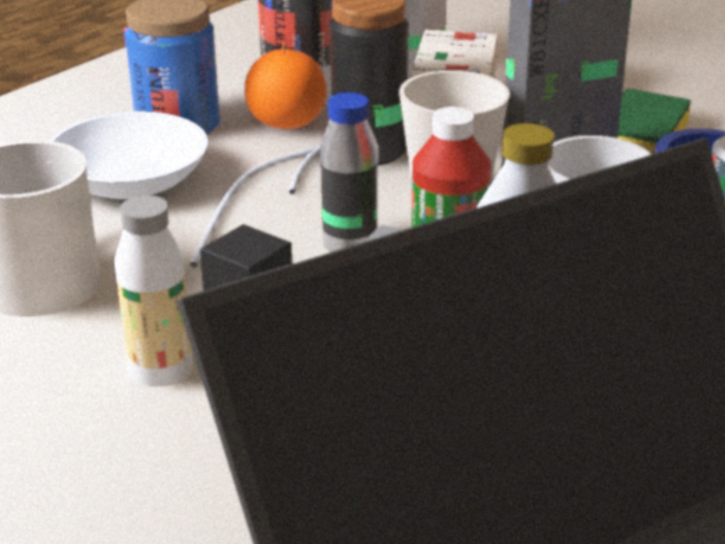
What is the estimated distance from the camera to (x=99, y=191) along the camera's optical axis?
1.11 m

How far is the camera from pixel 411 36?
4.377 ft

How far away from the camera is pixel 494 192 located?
797 millimetres

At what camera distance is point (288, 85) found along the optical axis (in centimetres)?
121.5

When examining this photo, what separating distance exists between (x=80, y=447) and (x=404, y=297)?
272mm

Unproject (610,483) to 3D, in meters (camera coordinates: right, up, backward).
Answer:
(0.140, -0.120, -0.743)

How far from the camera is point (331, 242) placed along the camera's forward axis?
1057 mm

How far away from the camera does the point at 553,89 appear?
3.607ft

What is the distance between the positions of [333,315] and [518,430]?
0.413ft

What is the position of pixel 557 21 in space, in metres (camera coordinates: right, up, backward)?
(0.158, 0.203, -1.068)

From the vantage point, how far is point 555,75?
1.09 meters

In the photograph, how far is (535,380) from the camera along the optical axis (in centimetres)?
72.9

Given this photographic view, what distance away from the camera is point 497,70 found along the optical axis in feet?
4.54

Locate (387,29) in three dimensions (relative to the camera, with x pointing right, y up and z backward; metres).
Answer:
(0.021, 0.206, -1.129)

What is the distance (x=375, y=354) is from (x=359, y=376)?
0.01 metres
